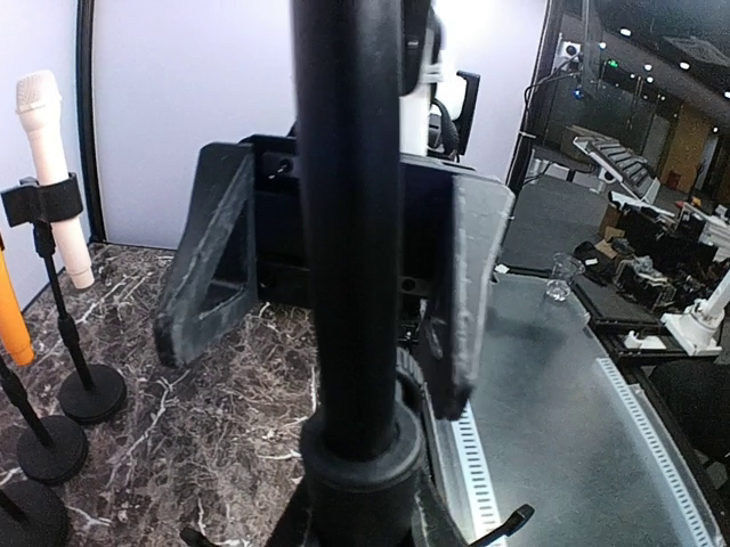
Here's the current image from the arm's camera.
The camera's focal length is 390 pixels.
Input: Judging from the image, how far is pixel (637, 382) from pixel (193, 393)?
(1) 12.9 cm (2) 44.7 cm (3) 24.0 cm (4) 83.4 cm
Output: (4) 83.4 cm
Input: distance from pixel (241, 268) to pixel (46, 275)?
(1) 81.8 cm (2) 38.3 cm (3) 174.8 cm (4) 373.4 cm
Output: (1) 81.8 cm
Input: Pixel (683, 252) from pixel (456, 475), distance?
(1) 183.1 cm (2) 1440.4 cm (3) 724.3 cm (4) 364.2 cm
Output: (4) 364.2 cm
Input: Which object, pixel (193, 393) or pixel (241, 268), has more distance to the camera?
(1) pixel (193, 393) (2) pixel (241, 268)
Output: (1) pixel (193, 393)
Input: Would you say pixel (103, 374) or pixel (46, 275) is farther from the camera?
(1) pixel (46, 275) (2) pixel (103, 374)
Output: (1) pixel (46, 275)
